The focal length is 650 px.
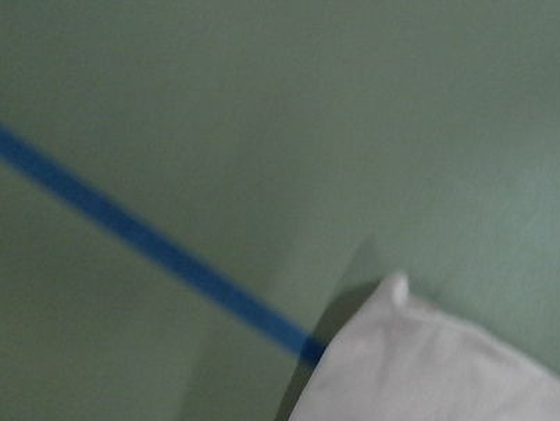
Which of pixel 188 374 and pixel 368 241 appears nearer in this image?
pixel 188 374

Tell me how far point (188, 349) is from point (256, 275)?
3.7 cm

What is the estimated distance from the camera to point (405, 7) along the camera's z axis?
0.292 meters

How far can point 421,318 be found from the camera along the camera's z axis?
10.19 inches

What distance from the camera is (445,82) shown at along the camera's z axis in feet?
0.944

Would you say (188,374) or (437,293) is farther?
(437,293)

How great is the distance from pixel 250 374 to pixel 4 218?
104 mm

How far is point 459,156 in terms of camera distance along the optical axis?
0.281 meters

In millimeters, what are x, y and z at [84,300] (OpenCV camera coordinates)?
(-70, 32, 236)

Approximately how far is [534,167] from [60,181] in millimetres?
200

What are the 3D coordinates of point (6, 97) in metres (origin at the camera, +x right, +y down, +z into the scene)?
(-0.099, -0.041, 0.247)

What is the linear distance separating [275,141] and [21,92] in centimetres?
9.5

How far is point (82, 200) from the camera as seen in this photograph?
0.243 metres

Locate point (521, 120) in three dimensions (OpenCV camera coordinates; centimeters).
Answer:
(11.1, -4.2, 29.2)

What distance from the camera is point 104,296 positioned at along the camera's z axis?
0.237 m

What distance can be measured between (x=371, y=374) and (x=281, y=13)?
0.154 meters

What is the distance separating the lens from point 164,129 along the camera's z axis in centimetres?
25.6

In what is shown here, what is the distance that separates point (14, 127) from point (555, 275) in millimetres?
228

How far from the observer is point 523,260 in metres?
0.276

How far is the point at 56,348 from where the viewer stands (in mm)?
230
